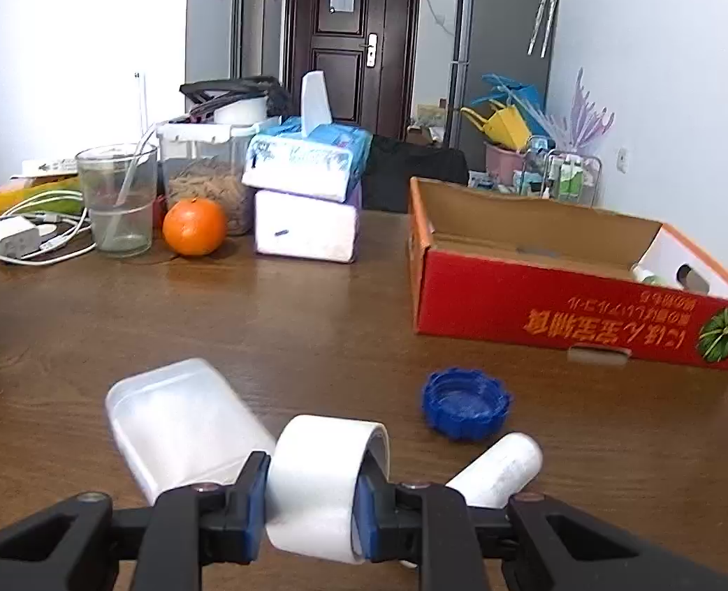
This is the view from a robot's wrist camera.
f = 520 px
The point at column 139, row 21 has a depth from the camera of 2338mm.
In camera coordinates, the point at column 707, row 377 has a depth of 395mm.
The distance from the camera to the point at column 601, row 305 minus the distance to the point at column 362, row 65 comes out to -4056mm.
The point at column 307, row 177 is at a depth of 489mm.
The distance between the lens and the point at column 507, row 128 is 2527mm.
